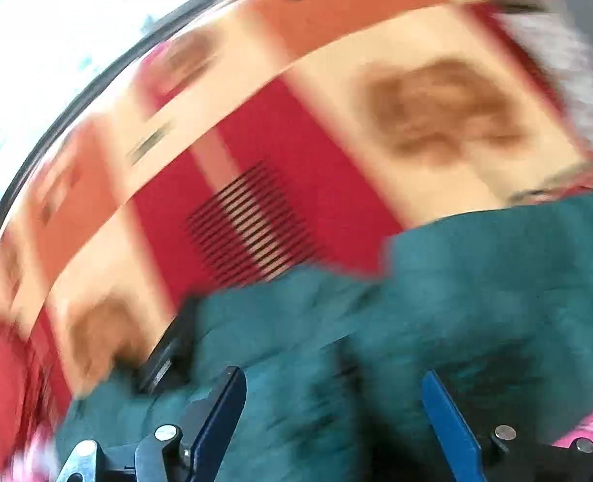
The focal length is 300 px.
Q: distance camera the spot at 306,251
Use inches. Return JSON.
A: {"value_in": 11.8}
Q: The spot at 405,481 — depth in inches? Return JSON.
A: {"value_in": 5.0}
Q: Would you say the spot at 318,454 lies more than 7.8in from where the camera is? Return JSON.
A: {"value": false}
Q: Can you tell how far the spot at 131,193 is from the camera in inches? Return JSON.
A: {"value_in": 13.9}
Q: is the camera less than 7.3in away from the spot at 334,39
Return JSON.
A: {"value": false}
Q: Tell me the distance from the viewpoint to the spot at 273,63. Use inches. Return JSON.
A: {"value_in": 12.7}
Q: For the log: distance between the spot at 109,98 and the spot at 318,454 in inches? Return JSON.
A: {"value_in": 21.2}
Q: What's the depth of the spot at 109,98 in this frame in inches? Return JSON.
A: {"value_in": 15.0}
